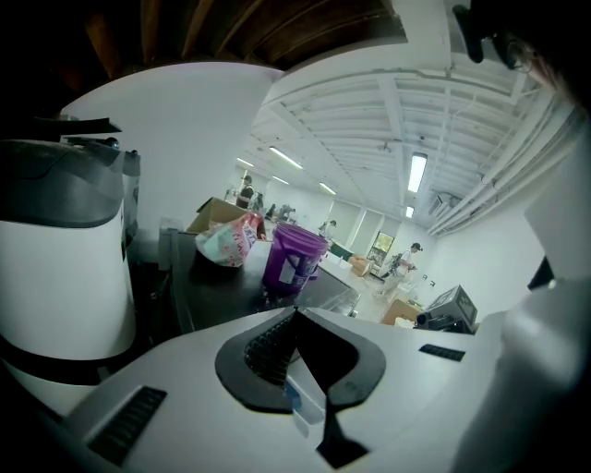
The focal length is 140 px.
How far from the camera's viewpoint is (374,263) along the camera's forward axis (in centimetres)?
430.0

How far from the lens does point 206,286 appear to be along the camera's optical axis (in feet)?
0.889

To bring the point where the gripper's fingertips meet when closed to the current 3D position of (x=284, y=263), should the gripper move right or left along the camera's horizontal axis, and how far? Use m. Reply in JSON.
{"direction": "left", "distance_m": 0.032}

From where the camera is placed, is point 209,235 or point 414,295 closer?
point 209,235

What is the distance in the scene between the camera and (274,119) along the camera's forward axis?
2203 mm

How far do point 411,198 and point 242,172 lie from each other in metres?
5.158

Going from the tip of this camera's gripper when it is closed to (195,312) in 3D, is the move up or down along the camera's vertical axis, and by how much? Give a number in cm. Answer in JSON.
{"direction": "down", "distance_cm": 7.6}

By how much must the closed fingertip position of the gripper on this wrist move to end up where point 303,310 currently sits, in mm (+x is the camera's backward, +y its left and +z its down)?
(10, 1, 2)

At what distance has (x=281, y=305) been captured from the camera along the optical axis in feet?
1.042

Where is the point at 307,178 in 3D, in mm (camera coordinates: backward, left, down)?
(-4256, -416, -1921)

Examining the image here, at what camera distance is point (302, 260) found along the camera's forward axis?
0.354 m

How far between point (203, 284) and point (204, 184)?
1.247 meters

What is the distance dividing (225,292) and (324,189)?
4.507m

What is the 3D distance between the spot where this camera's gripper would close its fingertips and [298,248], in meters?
0.235

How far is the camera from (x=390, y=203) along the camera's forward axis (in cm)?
390.6

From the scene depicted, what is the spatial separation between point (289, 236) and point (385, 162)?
2.903 m

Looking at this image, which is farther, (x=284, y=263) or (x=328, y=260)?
(x=328, y=260)

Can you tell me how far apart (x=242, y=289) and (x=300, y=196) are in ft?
14.562

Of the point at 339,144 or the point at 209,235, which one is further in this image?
the point at 339,144

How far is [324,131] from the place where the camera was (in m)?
2.162

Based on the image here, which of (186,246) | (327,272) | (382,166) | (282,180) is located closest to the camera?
(186,246)

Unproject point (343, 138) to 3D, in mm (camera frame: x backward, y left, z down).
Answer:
(-2088, -868, -1784)

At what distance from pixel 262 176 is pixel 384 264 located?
506.1cm

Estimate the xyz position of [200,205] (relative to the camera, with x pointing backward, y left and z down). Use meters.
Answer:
(-1.204, 0.913, -0.325)

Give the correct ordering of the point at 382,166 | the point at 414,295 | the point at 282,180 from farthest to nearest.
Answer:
the point at 282,180 → the point at 414,295 → the point at 382,166

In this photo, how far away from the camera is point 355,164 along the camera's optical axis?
288.5 centimetres

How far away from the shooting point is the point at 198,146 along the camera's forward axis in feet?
3.078
